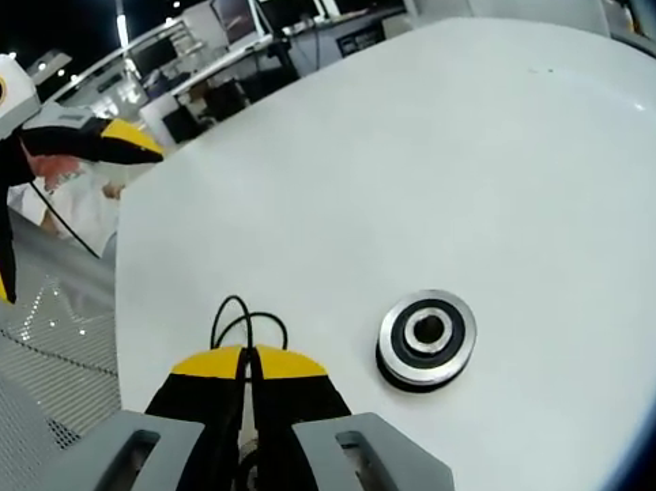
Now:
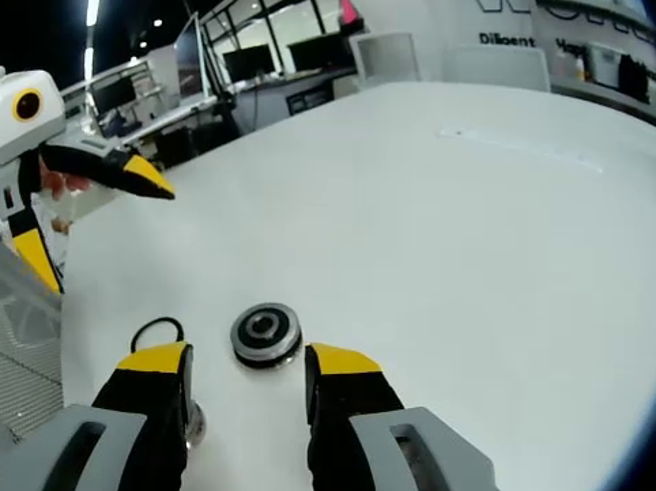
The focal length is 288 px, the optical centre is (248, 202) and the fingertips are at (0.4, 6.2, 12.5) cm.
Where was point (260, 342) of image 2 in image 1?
[424, 356]
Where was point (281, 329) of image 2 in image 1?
[454, 338]
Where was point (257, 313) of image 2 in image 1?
[421, 309]
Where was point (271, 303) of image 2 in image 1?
[434, 292]
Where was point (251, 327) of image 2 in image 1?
[411, 331]
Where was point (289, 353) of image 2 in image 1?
[458, 373]
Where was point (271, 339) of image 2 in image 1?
[440, 353]
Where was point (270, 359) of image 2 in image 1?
[434, 382]
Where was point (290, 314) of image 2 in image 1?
[464, 313]
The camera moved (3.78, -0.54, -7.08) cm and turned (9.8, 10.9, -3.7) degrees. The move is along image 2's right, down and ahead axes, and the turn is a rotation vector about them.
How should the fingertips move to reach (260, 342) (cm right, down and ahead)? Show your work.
Match in image 1: (424, 356)
Lens distortion: too large to triangulate
Depth by eye ≈ 14.9 cm
Right of the camera ≈ 0.7 cm
Down from the camera ≈ 7.9 cm
Offset = (right, down, depth) - fingertips = (0.7, 7.9, 14.9) - (0.4, 6.2, 12.5) = (0.3, 1.7, 2.4) cm
Between the fingers? no
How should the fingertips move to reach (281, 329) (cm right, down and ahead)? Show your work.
Match in image 1: (454, 338)
Lens distortion: too large to triangulate
Depth by eye ≈ 15.2 cm
Right of the camera ≈ 1.8 cm
Down from the camera ≈ 7.3 cm
Offset = (right, down, depth) - fingertips = (1.8, 7.3, 15.2) - (0.4, 6.2, 12.5) = (1.4, 1.1, 2.7) cm
Between the fingers? no
